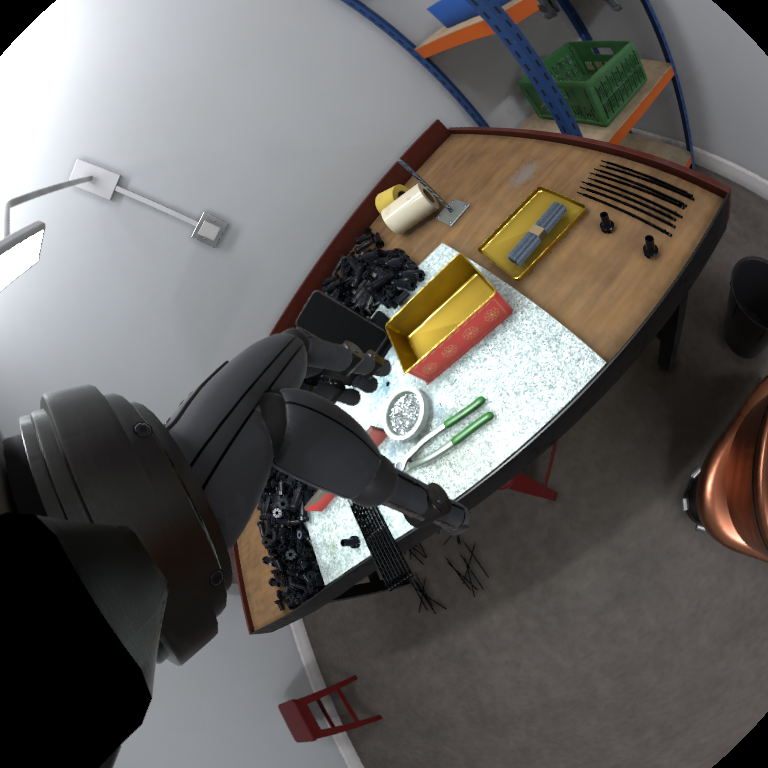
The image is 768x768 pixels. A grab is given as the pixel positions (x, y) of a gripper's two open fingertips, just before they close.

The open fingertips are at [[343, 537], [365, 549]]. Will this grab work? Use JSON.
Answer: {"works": true}

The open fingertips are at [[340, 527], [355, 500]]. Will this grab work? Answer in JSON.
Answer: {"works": false, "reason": "misses"}

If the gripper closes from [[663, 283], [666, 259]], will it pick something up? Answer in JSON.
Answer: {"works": false, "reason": "misses"}

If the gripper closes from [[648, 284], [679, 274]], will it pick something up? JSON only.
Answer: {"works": false, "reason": "misses"}

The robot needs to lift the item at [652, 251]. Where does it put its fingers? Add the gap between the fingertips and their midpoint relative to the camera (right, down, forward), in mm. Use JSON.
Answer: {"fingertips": [[635, 251], [666, 248]], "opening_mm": 49, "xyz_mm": [362, -182, 271]}

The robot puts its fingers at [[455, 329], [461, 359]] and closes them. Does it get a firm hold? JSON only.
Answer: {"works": true}

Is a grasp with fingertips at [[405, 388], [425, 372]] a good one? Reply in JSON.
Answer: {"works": false, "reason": "finger_hits_object"}

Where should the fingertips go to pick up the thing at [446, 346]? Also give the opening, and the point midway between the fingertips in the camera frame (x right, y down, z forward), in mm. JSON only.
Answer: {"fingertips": [[397, 369], [418, 343]], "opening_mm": 56, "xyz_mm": [39, -46, 503]}

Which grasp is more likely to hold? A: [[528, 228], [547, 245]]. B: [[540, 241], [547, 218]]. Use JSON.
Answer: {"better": "A", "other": "too_narrow"}

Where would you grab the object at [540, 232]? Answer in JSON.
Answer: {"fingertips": [[524, 231], [555, 240]]}

